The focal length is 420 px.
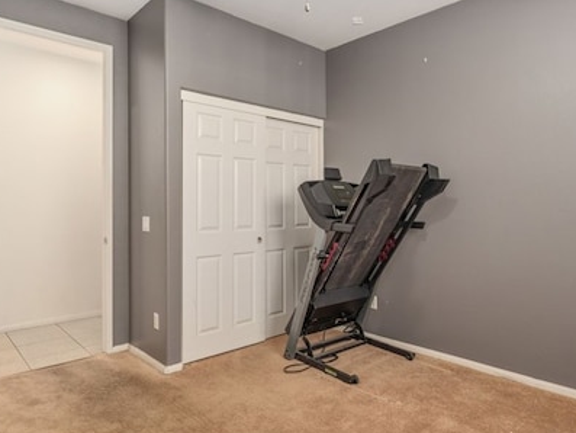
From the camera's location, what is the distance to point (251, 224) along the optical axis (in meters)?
3.56

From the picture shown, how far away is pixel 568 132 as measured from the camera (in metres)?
2.45

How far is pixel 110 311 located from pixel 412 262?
95.8 inches

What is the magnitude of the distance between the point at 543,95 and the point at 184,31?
99.8 inches

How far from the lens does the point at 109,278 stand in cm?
348

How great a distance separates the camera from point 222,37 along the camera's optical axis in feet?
10.9

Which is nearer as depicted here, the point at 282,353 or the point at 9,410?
the point at 9,410

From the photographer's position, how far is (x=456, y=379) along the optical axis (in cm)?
276

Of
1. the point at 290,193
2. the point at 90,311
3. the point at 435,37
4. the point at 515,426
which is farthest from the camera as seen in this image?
the point at 90,311

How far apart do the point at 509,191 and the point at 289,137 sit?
1.98m

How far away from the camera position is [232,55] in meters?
3.39

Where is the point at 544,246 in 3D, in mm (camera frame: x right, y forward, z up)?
(1669, 2569, -192)

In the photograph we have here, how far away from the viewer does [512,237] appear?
2.72 meters

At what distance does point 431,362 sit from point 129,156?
113 inches

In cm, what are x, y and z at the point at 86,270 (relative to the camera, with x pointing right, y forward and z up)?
(-211, 468, -57)

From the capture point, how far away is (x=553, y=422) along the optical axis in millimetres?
2178

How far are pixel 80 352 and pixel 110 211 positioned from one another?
3.83 feet

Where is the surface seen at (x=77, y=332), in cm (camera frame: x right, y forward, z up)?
(-194, 415, -107)

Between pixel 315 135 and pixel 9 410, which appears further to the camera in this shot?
pixel 315 135

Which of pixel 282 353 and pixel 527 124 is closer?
pixel 527 124

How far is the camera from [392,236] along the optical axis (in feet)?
10.1

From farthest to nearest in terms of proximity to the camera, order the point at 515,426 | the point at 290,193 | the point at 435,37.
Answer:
the point at 290,193
the point at 435,37
the point at 515,426

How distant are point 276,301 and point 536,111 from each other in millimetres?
2546
